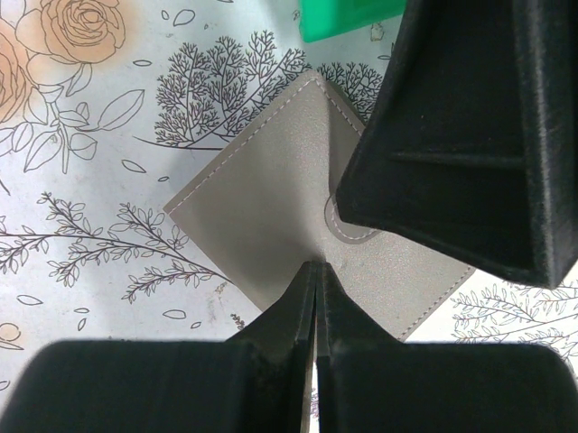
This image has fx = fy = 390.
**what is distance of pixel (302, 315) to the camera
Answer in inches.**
Pixel (302, 315) has a depth from the camera of 3.6 inches.

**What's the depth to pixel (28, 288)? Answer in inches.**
Looking through the camera, pixel (28, 288) is about 5.9 inches away.

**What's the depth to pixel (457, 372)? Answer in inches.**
The camera sees pixel (457, 372) at a depth of 1.2 inches.

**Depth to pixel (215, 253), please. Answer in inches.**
The camera sees pixel (215, 253) at a depth of 5.8 inches.

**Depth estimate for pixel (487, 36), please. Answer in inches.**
From the viewpoint of this photo, pixel (487, 36) is 3.0 inches away.

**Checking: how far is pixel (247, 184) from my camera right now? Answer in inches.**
In camera coordinates, pixel (247, 184) has a depth of 5.6 inches.

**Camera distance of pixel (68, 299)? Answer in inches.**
Along the camera's viewing axis, pixel (68, 299) is 6.0 inches out.

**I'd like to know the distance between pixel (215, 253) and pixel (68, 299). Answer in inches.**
The estimated distance from pixel (68, 299) to pixel (215, 253) is 2.3 inches.

